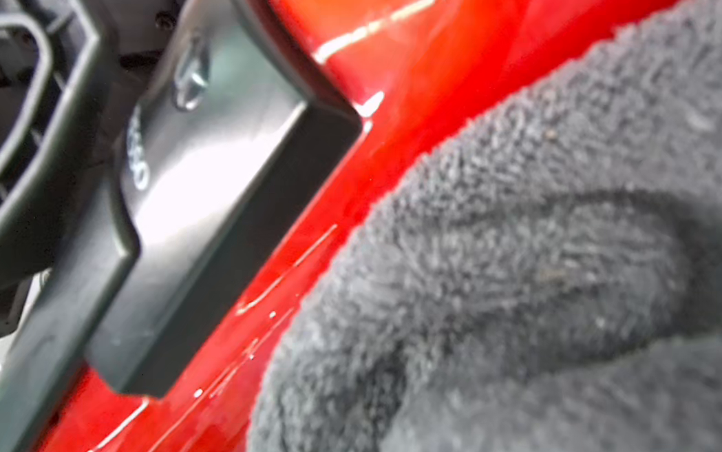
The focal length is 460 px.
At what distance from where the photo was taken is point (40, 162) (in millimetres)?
94

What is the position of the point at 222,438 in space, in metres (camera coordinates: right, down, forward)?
(-0.026, 0.039, 0.106)

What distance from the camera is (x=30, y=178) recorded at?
0.097 m

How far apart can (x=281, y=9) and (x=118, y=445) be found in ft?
0.293

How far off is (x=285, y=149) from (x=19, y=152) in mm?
55

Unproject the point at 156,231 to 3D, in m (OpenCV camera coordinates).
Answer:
(-0.033, 0.000, 0.087)

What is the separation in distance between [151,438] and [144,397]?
0.46 inches

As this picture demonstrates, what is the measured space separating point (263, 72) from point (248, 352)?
4.8cm

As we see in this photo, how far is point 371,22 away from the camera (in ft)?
0.216

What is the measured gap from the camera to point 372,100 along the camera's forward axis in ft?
0.229

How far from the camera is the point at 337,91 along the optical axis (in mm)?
70

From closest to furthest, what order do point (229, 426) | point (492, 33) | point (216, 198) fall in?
point (492, 33) → point (216, 198) → point (229, 426)

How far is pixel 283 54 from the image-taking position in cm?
6.9

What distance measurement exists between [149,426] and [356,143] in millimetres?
72

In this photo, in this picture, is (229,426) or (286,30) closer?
(286,30)

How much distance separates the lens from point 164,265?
8.7cm

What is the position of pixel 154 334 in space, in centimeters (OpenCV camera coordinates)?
(-3.4, 1.7, 9.1)

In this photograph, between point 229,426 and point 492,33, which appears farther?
point 229,426

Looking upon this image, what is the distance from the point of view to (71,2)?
3.12 inches

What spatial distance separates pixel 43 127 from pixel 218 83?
3.7 centimetres

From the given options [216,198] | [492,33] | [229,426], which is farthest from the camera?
[229,426]

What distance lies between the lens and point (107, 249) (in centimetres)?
9.3

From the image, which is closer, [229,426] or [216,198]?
[216,198]
